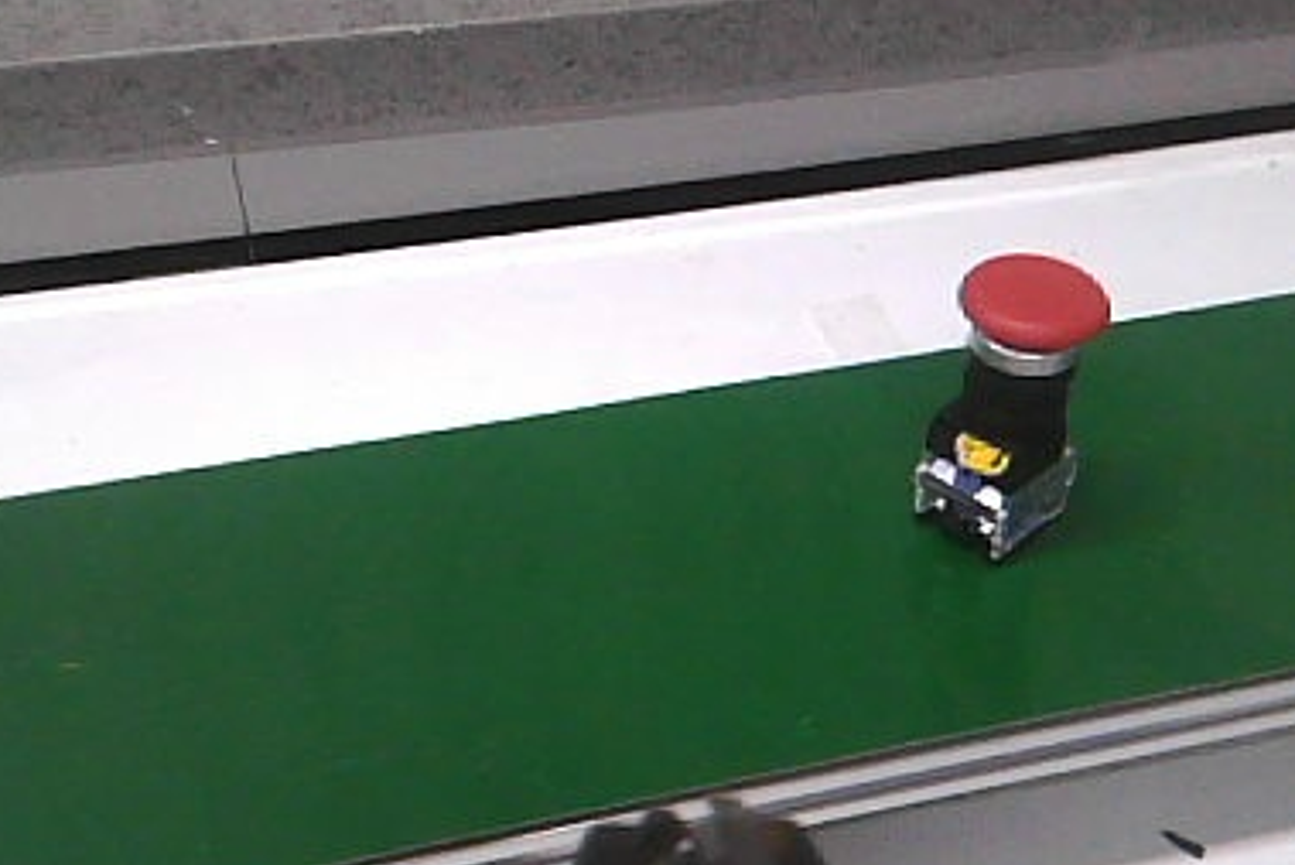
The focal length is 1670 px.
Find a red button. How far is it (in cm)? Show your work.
Position in the image: (1040, 305)
Endpoints: (961, 304), (1108, 304)
Size in pixels = 1108 − 961 = 147 px
True size ≈ 3.7 cm
Distance from the camera = focal length × true size / size in pixels = 1670 × 3.7 / 147 = 42.0 cm
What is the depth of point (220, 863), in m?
0.38
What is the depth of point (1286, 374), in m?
0.52
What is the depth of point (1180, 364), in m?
0.52
